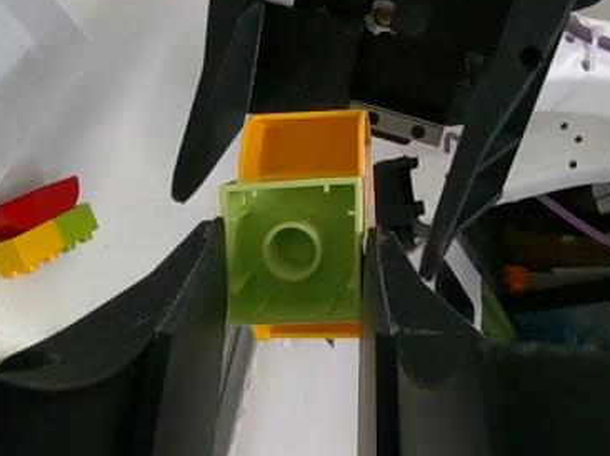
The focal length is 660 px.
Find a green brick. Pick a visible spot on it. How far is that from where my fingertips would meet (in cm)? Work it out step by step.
Where the fingertips would meet: pixel (283, 244), depth ≈ 14.9 cm
Green brick: pixel (294, 232), depth ≈ 14.4 cm
Forward = object depth − fingertip depth = 14.4 − 14.9 = -0.5 cm
Right of the fingertips ≈ 0.3 cm
Down from the fingertips ≈ -0.3 cm
Total distance = √(forward² + right² + down²) = √((-0.5)² + 0.3² + (-0.3)²) = 0.7 cm
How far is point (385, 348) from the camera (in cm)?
8.4
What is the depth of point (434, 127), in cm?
26.8
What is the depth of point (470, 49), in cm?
24.1
